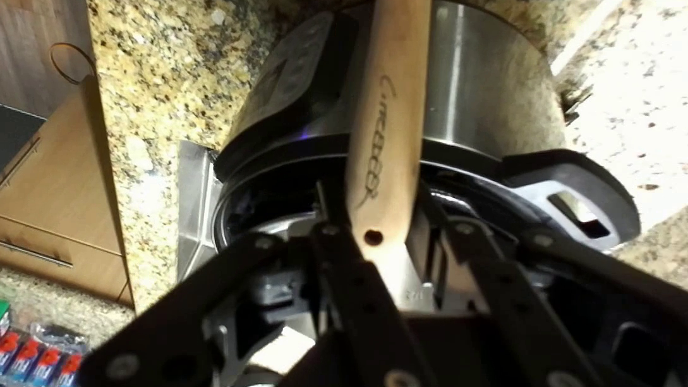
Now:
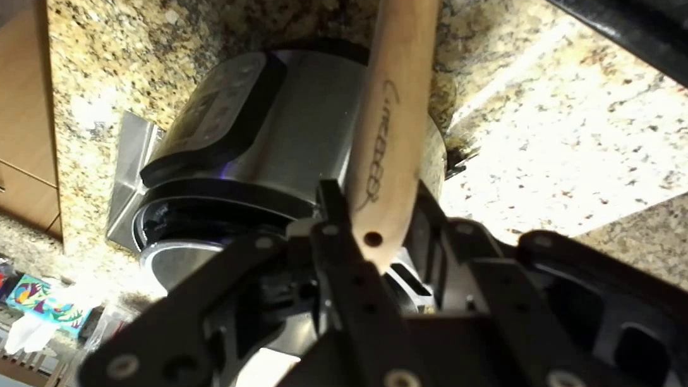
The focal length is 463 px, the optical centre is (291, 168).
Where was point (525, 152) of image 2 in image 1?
[651, 78]
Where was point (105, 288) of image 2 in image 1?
hidden
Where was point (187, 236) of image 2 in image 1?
[277, 214]
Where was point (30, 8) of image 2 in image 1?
[77, 92]
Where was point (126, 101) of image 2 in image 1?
[181, 128]
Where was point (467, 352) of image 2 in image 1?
on the gripper
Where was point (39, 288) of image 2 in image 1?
hidden
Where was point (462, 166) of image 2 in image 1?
[574, 113]
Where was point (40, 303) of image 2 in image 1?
hidden
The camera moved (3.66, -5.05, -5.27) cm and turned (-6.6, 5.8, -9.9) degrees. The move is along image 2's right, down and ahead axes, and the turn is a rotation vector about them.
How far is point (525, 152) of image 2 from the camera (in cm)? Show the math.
In image 1: (651, 78)
Lens distortion: small
With the camera's turn undone = (651, 78) rotated by (6.6, -5.8, 9.9) degrees = (601, 87)
Disparity in x = 601 - 525 = 76 px
Pixels from centre = 601 - 291 = 310 px
Depth = (focal length * move right - pixels from centre * move ahead) / disparity = (463 * 3.66 - 310 * (-5.27)) / 76 = (1694.58 - (-1633.7)) / 76 = 3328.28 / 76 = 43.8 cm
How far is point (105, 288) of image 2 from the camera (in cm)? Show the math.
In image 1: hidden, so can't triangulate
Estimated depth ~ 126.2 cm
